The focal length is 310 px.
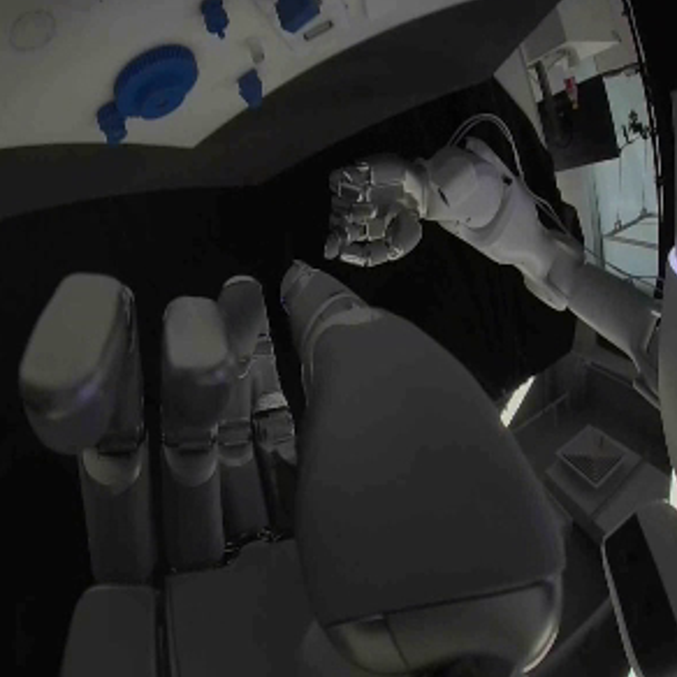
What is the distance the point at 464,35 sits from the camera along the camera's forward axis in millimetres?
304

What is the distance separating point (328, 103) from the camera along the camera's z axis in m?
0.41

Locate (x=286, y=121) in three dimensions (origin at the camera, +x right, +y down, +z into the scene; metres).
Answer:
(-0.071, -0.247, 0.402)

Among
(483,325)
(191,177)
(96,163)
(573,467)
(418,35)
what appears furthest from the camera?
(573,467)

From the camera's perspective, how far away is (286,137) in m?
0.47

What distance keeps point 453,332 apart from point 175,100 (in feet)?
3.73

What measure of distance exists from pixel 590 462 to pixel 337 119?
3062mm

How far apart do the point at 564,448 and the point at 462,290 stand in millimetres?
2251

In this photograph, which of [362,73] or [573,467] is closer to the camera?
[362,73]

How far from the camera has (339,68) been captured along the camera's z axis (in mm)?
306

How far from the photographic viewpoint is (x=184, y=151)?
317 millimetres

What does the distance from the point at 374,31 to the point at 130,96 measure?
0.724 feet

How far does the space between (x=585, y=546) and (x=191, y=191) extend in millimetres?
2895

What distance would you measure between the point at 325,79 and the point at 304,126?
0.14 metres

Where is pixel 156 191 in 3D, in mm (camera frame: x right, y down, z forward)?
(-250, -166, 372)

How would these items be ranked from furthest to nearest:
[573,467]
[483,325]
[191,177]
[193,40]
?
[573,467]
[483,325]
[191,177]
[193,40]

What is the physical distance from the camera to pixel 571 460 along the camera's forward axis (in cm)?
228.7

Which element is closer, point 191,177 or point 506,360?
point 191,177

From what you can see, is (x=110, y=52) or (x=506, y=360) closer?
(x=110, y=52)

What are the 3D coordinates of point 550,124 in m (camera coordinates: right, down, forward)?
(1.115, -0.902, 1.289)

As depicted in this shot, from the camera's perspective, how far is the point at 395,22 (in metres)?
0.24

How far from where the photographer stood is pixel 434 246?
3.492 feet

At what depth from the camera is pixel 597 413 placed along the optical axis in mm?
2612
